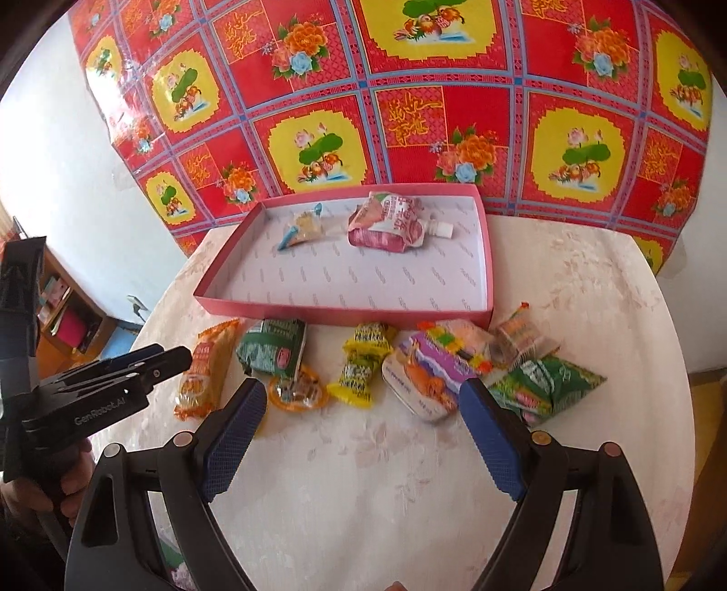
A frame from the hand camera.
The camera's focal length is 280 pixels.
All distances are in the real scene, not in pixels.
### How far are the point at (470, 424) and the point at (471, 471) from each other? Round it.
The distance is about 8cm.

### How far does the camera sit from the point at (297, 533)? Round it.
13cm, roughly.

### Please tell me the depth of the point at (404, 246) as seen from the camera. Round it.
Maybe 26cm.

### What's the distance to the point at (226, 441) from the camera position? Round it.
It's roughly 7cm from the lens.

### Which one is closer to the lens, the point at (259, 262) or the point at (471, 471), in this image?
Looks like the point at (471, 471).

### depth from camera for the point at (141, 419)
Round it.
That's 21cm.

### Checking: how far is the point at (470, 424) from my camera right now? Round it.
I'd say 9cm.

